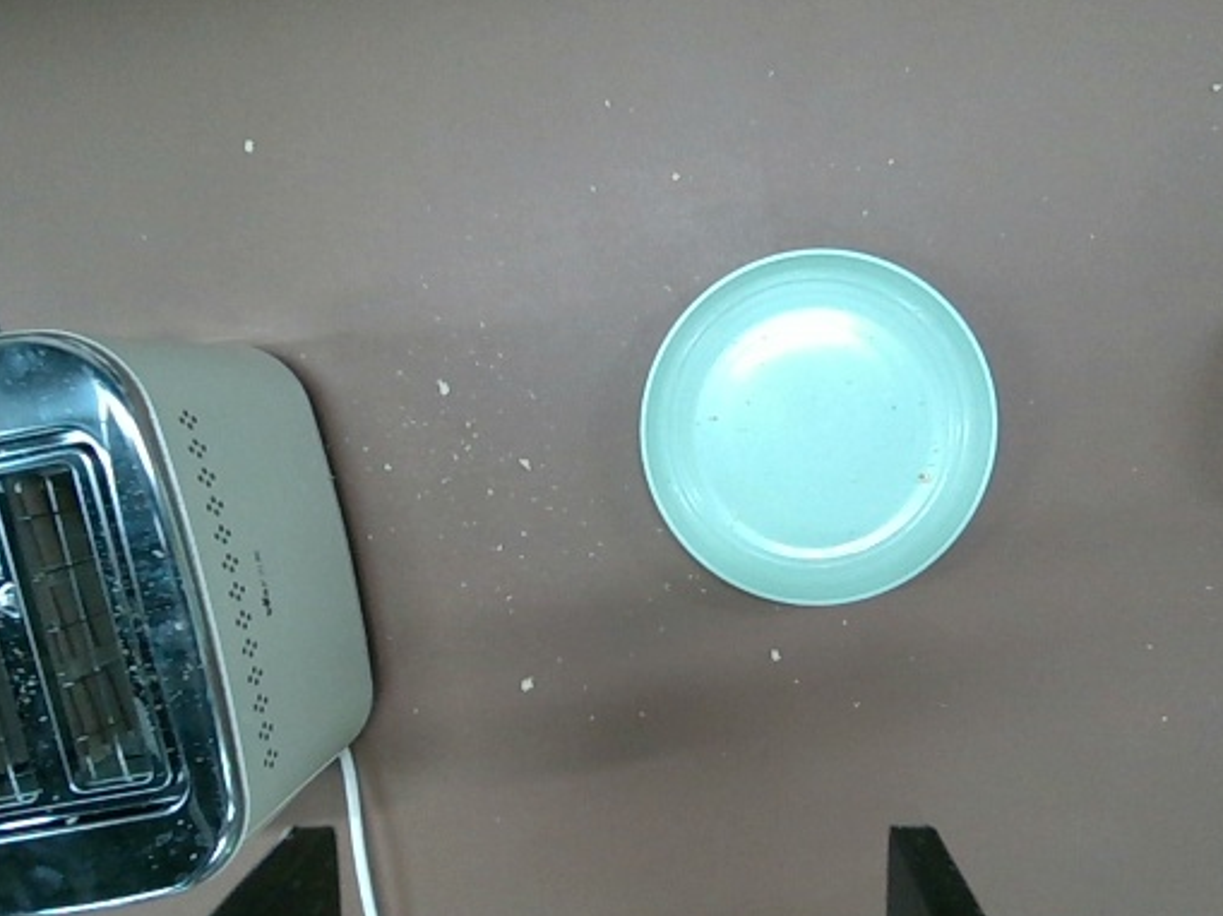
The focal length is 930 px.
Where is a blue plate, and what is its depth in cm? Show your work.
Pixel: (820, 417)
Edge pixels: (642, 427), (995, 427)
Apparent size = 995 - 642 = 353 px
Actual size ~ 19.9 cm
Distance from the camera = focal length * actual size / apparent size = 930 * 19.9 / 353 = 52.4 cm
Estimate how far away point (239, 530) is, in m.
0.427
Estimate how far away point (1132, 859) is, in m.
0.571
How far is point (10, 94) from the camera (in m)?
0.542
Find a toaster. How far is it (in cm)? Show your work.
Pixel: (135, 657)
Edge pixels: (135, 342), (135, 897)
Apparent size = 897 - 342 = 555 px
Actual size ~ 24.1 cm
Distance from the camera = focal length * actual size / apparent size = 930 * 24.1 / 555 = 40.4 cm
